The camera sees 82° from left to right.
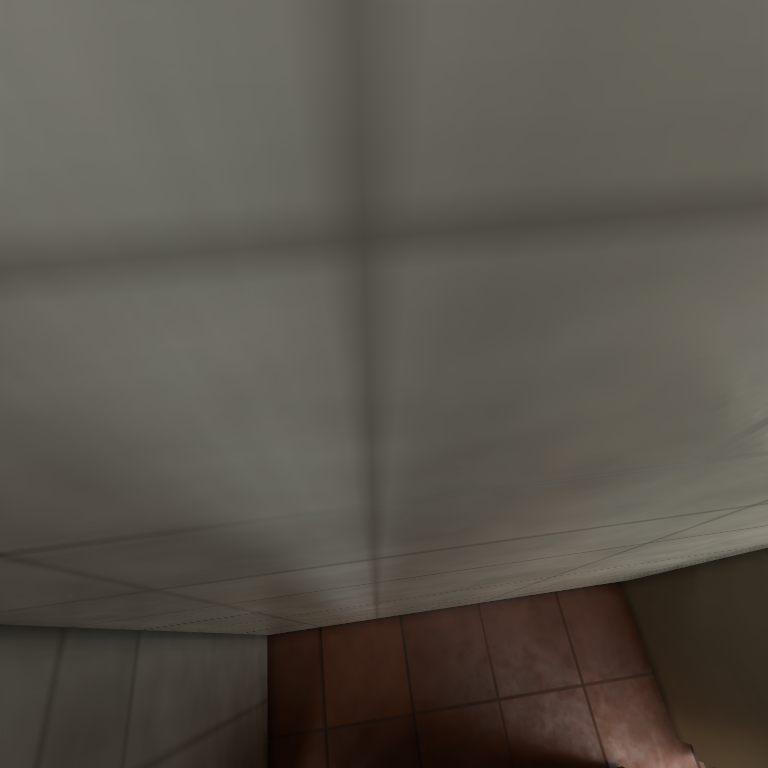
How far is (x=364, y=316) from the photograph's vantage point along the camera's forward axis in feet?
0.348

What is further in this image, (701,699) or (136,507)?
(701,699)

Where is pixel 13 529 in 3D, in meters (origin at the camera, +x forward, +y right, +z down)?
(0.207, -0.173, 0.068)

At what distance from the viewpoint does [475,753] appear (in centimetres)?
144.9

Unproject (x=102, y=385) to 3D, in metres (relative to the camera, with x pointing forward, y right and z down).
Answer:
(0.116, -0.074, 0.000)

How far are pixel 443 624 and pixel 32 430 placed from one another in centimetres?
176.9

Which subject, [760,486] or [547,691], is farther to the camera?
[547,691]

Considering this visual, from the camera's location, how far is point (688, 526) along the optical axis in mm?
535

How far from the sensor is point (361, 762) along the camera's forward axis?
1434 millimetres

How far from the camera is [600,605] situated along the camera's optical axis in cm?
167.2

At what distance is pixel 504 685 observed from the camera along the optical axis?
1.542m

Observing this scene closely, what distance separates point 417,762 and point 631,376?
1.778m

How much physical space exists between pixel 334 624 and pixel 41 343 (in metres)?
1.737

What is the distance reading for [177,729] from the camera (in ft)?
2.764

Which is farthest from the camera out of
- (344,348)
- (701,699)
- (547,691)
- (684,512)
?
(547,691)

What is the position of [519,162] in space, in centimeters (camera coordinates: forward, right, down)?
(7.6, 2.3, -3.8)

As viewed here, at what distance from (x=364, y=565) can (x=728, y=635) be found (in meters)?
1.323

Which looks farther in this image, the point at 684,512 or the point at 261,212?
the point at 684,512

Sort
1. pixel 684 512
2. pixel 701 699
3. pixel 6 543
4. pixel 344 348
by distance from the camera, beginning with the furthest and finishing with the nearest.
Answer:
pixel 701 699 → pixel 684 512 → pixel 6 543 → pixel 344 348

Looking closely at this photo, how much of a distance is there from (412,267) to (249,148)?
0.129 feet

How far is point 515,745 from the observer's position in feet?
4.791

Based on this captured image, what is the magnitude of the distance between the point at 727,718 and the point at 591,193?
5.843 ft

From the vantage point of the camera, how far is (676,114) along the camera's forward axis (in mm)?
72
